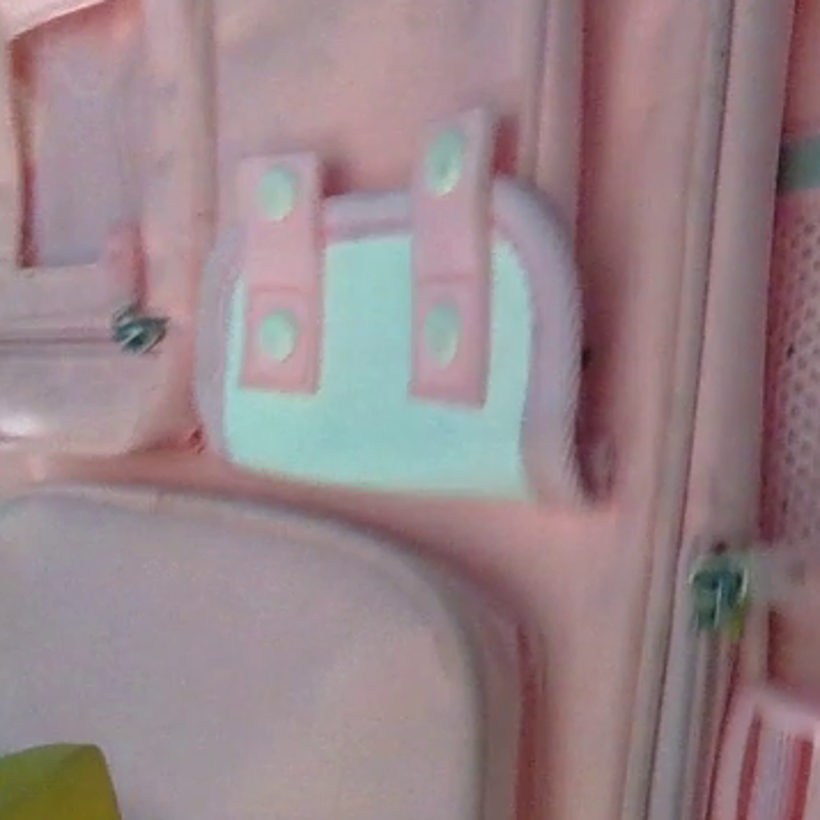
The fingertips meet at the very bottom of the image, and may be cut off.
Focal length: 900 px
jaw tips to the backpack at (570, 352) forward along the approach axis = 8.2 centimetres
the backpack at (570, 352) offset left or right of the jaws = 0.3 centimetres to the right
